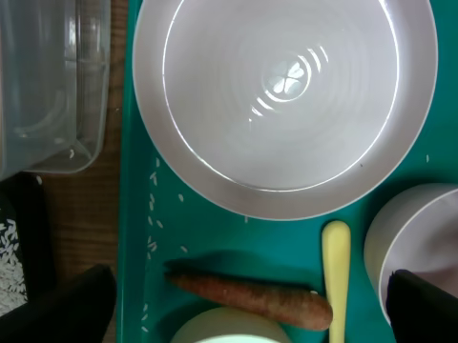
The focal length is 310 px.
<question>Find how much the carrot-like stick @ (252, 295) is above or below the end effector axis, per the wrist camera. Report lengths in millimetres.</question>
<answer>105 down</answer>
<question>Please report the distance between the lens and the carrot-like stick @ (252, 295). Report lengths in millimetres. Just the number.</question>
<answer>222</answer>
